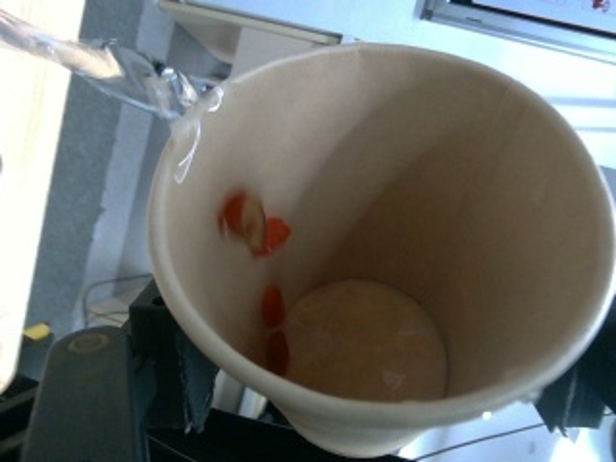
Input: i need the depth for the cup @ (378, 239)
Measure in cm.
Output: 15.3 cm
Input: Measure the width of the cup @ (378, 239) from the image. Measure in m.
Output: 0.074 m
